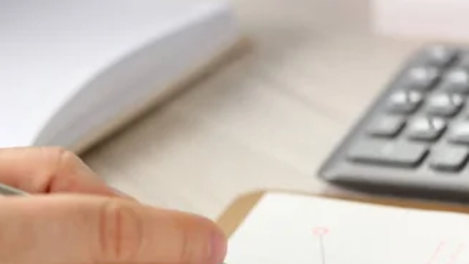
The estimate for the length of the calculator key at x=387, y=152 is 3 cm.
From the lens, the calculator key at x=387, y=152 is about 80 cm away.
